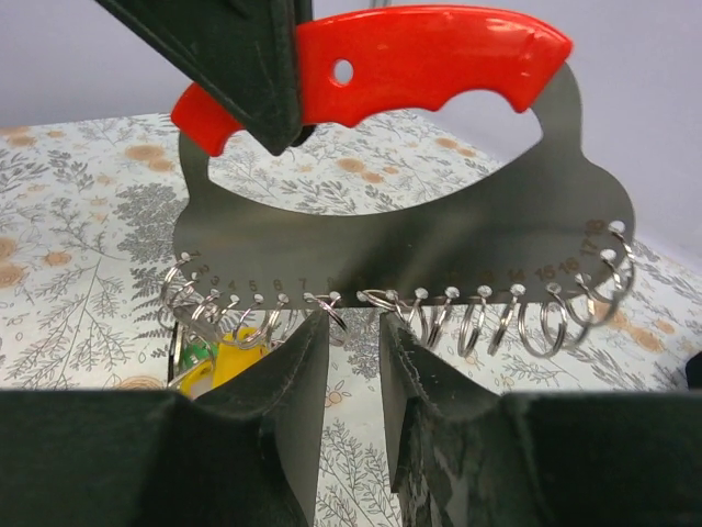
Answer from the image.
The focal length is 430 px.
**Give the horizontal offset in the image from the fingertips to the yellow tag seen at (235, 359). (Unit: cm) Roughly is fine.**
I'd say 5 cm to the left.

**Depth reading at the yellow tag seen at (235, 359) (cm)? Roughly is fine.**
Maybe 17 cm.

